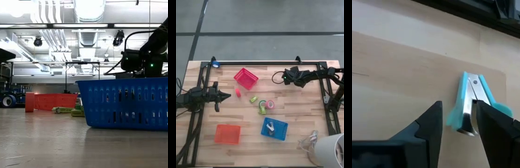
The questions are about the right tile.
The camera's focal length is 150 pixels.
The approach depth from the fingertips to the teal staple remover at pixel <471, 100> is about 1.3 cm.
